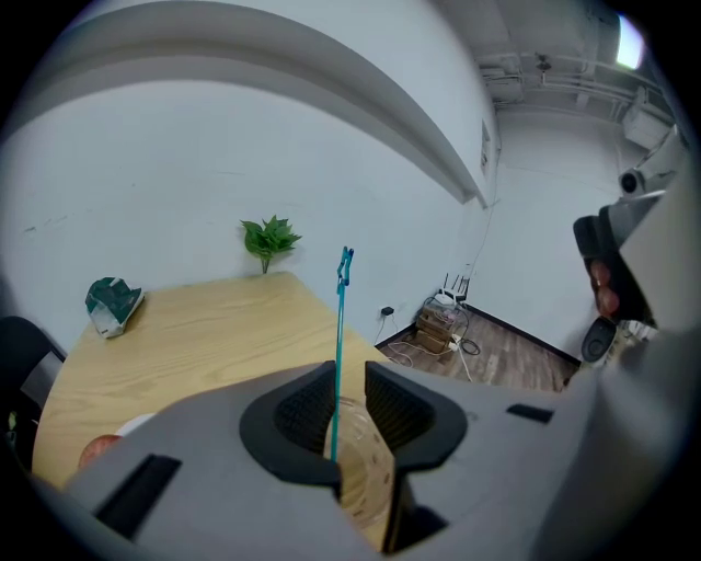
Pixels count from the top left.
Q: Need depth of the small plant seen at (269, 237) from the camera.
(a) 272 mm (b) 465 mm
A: b
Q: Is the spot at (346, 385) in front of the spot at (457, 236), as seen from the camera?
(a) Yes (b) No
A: a
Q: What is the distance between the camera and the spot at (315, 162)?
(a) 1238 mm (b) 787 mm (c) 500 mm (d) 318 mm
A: c
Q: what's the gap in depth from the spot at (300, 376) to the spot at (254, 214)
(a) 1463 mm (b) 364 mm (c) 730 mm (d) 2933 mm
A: b
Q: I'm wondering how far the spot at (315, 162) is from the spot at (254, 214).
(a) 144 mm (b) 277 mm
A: b
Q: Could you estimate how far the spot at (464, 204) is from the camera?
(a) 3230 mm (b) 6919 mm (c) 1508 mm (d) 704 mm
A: c
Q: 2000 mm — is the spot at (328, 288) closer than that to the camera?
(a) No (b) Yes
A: b
